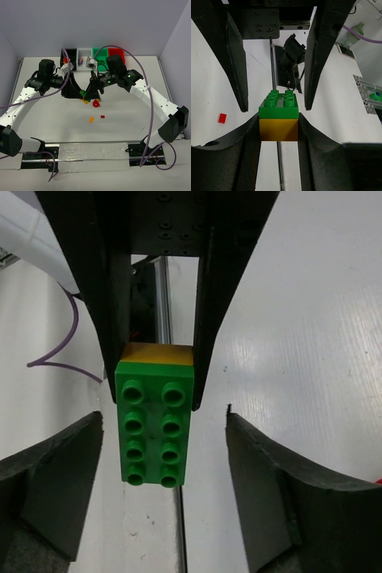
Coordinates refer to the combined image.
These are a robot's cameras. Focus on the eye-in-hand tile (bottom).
Input: How broad is the green eight-stud brick at pixel (156, 422)?
Output: 3.0 centimeters
